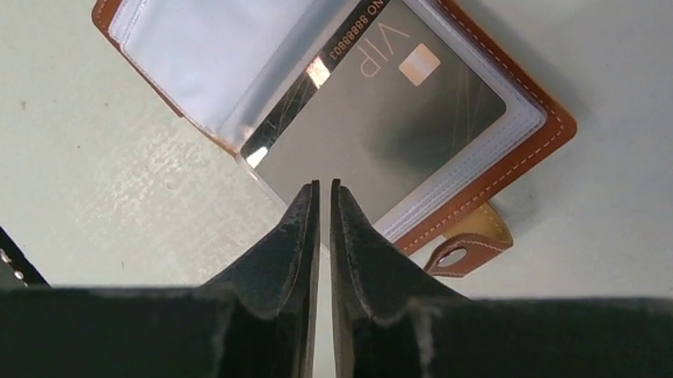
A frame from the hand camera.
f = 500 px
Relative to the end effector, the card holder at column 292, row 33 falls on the left.
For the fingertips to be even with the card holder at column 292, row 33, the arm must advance 52 millimetres.
